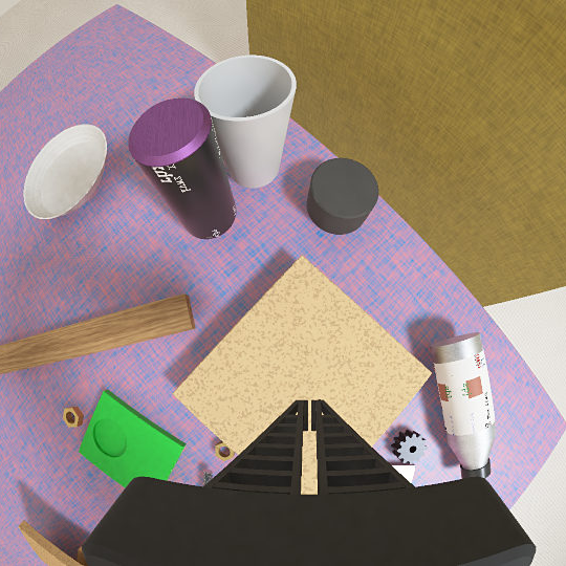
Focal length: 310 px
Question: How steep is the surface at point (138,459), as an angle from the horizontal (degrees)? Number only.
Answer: 0

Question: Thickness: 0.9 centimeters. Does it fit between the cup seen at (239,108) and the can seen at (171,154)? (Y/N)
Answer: N

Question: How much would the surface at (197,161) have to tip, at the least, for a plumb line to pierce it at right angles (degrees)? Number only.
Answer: 90

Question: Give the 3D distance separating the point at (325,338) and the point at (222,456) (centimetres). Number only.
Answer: 13.8

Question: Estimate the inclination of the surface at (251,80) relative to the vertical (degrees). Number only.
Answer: 6

